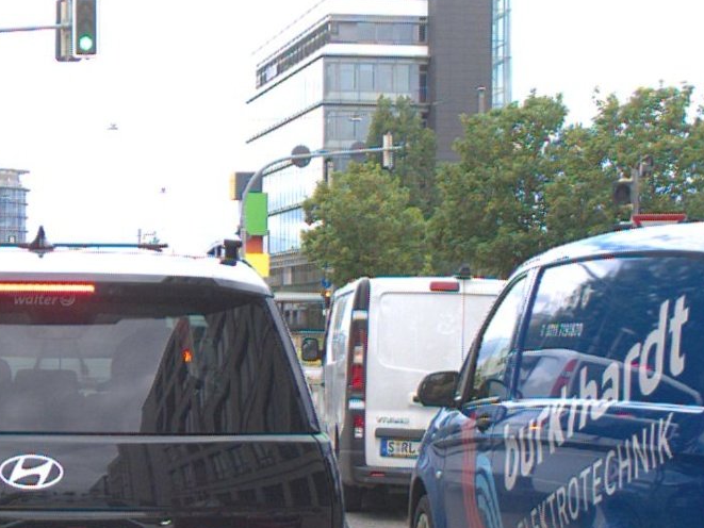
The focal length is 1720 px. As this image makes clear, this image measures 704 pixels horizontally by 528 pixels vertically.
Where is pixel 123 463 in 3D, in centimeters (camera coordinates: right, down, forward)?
(-59, 49, 438)

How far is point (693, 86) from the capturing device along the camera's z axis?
202 ft

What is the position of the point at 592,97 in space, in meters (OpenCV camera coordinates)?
(8.33, -5.58, 62.56)

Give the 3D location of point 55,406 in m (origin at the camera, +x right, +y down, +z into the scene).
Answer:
(-0.74, 0.34, 4.23)

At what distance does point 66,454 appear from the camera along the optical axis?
4.29m

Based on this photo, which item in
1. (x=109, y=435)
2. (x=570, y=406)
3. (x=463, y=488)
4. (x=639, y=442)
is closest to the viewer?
(x=109, y=435)

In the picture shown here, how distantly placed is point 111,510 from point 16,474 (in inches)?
10.7

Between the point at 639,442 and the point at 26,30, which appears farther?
the point at 26,30

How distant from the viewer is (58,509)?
4.21m

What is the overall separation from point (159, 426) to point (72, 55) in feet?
77.9

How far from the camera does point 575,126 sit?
6703cm

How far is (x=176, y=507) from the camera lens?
4.25 metres

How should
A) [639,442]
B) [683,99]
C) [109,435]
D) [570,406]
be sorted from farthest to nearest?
1. [683,99]
2. [570,406]
3. [639,442]
4. [109,435]

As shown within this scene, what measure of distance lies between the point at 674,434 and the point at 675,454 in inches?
2.5

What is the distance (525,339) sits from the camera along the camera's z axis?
7.82 metres

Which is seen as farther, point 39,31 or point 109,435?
point 39,31

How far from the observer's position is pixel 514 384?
7.87 m

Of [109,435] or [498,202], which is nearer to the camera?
[109,435]

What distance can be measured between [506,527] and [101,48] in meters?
20.6

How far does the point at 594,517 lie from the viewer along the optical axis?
6.43m

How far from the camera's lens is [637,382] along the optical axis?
6.27m

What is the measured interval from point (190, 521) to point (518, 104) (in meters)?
66.7

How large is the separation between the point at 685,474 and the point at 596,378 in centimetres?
104
